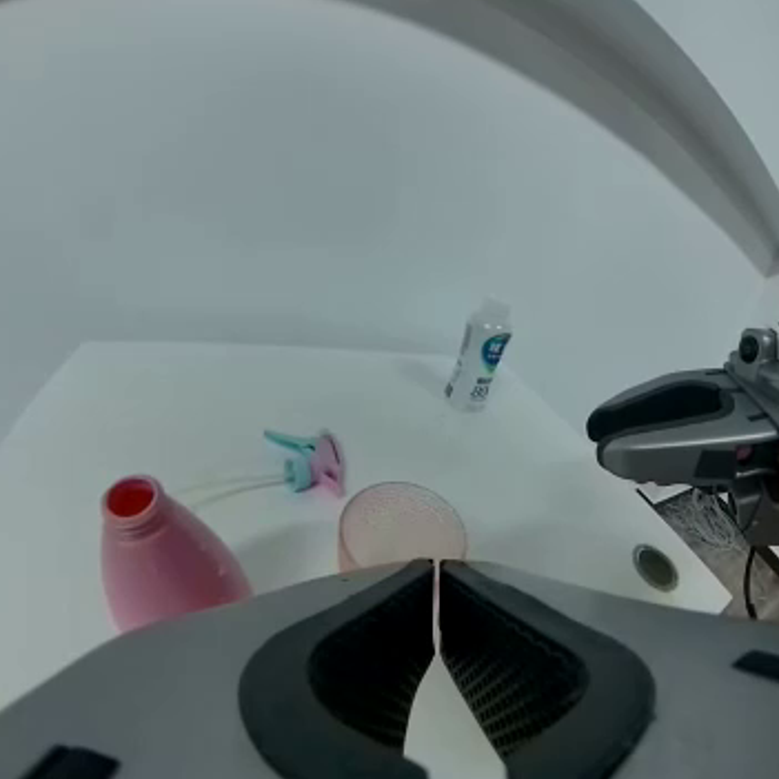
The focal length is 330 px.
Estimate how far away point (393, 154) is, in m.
0.479
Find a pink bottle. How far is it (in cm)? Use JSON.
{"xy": [165, 567], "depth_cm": 11.0}
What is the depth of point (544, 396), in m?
0.924
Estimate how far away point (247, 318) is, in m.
0.535
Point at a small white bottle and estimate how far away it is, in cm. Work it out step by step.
Position in the image: (487, 329)
Endpoints: (460, 409), (498, 302)
Span in the image = √((498 - 460)² + (409 - 302)²) = 114 px
Real span ≈ 17.0 cm
Depth = focal length × real span / span in the image = 330 × 17.0 / 114 = 49.2 cm
